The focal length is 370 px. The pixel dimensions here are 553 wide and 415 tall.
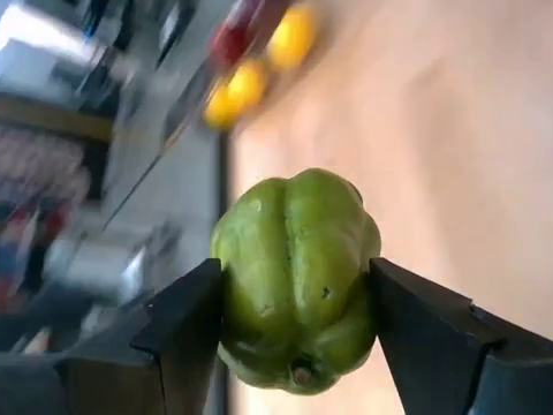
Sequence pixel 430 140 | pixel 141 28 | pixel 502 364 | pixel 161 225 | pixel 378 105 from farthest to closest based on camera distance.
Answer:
pixel 141 28, pixel 161 225, pixel 378 105, pixel 430 140, pixel 502 364

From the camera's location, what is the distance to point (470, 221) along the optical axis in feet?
0.908

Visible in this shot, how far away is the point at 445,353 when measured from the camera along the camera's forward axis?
0.231 feet

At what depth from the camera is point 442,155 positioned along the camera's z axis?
30.8cm

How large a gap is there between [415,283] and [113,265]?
373.7 cm

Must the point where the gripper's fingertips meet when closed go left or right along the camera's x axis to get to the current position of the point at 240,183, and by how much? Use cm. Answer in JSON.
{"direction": "left", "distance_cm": 6.4}

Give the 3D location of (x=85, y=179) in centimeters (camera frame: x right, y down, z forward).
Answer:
(-226.8, -33.6, 437.0)

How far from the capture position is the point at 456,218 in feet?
0.938

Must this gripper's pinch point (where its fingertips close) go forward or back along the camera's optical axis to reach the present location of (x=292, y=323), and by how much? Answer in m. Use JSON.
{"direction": "back", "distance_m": 0.020}

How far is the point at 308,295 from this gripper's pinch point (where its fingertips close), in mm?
21

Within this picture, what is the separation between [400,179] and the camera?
0.337 meters

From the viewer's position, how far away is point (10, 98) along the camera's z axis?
4.306 m

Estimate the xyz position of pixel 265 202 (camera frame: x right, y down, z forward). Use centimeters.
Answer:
(-0.3, -0.1, 10.7)

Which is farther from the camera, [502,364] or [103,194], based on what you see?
[103,194]

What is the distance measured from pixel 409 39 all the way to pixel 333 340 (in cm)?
35.9

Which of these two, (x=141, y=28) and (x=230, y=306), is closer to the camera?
(x=230, y=306)

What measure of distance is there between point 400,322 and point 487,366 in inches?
1.14

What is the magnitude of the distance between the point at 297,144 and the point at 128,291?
10.591ft

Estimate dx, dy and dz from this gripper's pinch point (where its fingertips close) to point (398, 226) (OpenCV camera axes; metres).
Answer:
(0.098, -0.004, 0.217)

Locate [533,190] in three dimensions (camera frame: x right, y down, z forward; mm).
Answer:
(170, -11, 248)

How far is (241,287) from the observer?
9.3 centimetres

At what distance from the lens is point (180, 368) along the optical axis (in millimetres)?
63

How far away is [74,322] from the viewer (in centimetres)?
302.8

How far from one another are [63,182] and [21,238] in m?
1.039

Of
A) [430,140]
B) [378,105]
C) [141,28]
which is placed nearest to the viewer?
[430,140]

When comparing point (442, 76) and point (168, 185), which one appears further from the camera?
point (168, 185)

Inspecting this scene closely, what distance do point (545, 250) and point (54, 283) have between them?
359.9 centimetres
